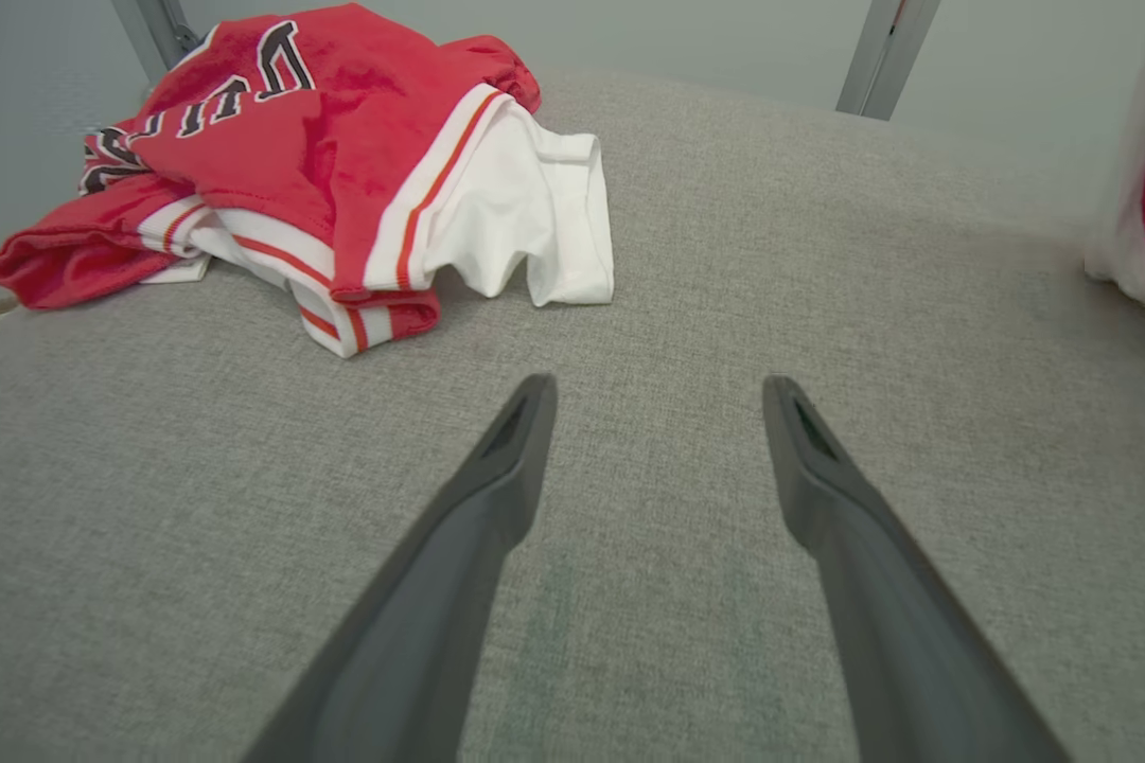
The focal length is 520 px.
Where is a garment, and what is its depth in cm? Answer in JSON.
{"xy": [334, 157], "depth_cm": 20.8}
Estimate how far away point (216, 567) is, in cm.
13.4
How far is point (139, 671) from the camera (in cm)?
12.0
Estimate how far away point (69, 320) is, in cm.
18.4
